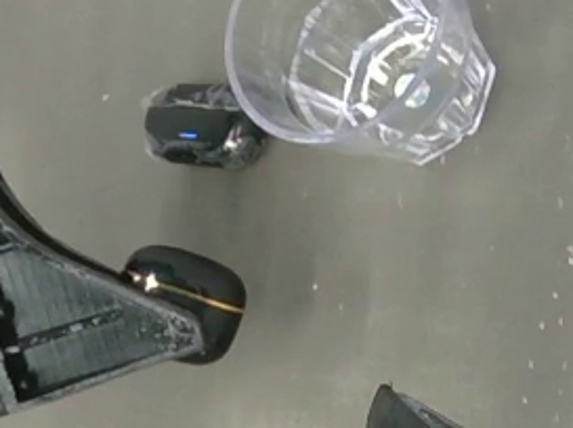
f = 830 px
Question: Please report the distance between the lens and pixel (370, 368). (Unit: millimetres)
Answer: That's 366 millimetres.

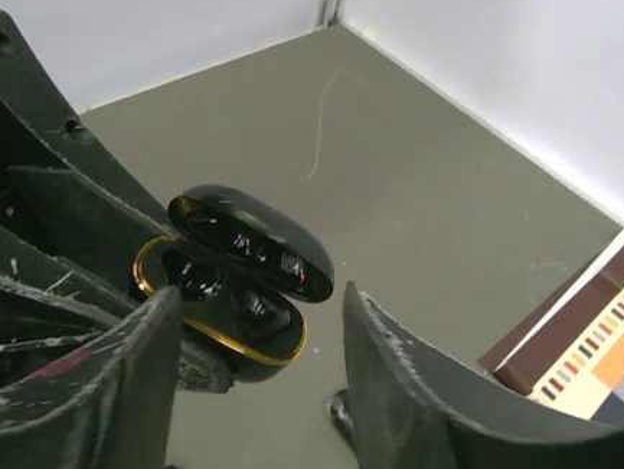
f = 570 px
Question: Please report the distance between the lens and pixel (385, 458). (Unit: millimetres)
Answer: That's 98 millimetres.

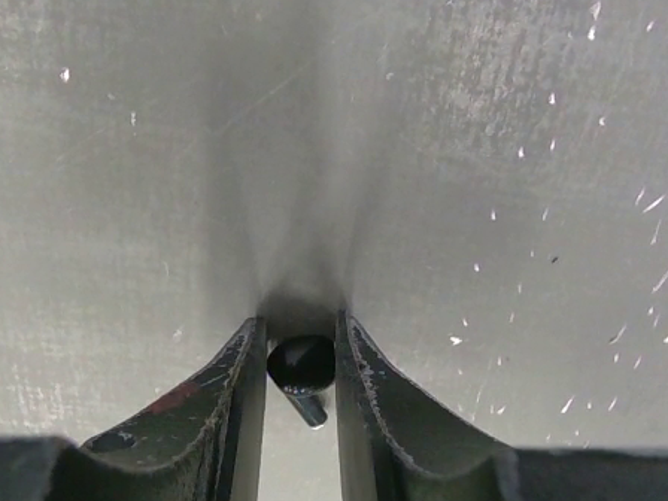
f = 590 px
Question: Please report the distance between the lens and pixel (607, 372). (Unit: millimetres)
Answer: That's 161 millimetres.

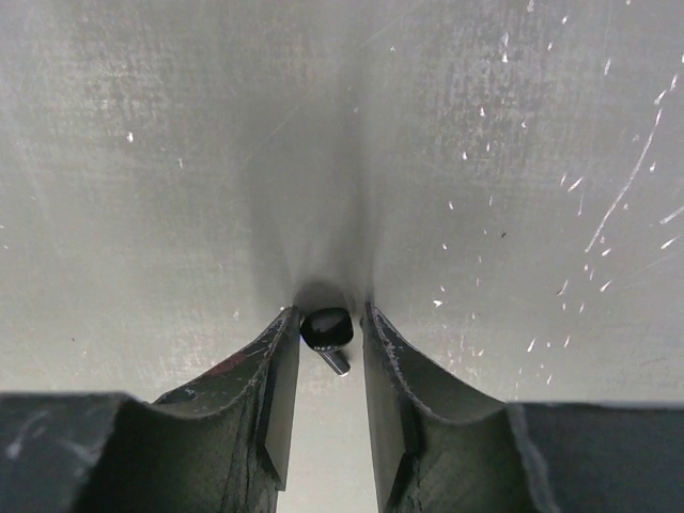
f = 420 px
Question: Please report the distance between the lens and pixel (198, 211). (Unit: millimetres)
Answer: That's 134 millimetres.

